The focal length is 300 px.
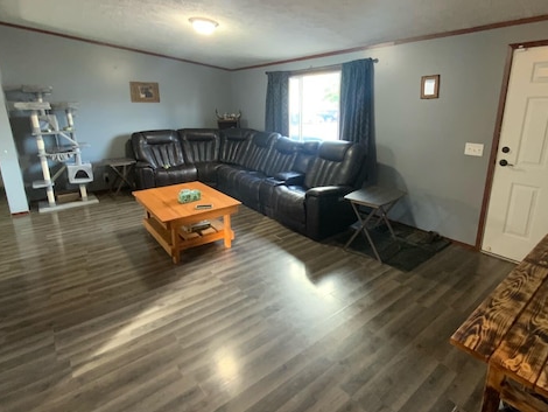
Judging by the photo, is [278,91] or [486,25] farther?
[278,91]

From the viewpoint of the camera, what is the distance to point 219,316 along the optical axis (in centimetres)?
212

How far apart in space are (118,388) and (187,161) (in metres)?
4.01

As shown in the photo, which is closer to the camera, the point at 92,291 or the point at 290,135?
the point at 92,291

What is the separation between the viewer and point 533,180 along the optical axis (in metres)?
2.45

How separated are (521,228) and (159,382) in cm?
305

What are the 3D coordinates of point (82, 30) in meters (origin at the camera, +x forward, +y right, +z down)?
(3.98, -2.62, -2.41)

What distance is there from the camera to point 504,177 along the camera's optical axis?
260cm

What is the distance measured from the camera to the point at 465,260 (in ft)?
9.05

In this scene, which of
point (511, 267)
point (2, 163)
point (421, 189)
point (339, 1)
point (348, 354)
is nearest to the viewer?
point (348, 354)

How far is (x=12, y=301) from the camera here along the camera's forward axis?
2.31m

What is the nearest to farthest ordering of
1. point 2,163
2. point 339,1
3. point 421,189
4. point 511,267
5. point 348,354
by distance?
point 348,354 → point 339,1 → point 511,267 → point 421,189 → point 2,163

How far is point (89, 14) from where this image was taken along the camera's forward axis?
10.7 feet

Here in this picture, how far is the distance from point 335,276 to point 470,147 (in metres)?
1.80

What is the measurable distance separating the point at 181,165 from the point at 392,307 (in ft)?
13.0

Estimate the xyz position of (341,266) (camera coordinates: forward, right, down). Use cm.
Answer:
(269, 61, 52)

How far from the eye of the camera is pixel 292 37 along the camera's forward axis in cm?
334

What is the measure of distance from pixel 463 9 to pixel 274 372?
2.87 metres

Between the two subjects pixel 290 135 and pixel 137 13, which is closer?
pixel 137 13

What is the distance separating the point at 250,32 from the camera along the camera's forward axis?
10.8ft

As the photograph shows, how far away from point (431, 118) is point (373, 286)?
6.12 ft

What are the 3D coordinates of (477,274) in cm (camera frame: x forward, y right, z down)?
(253, 174, 57)

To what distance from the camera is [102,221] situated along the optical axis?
383 cm
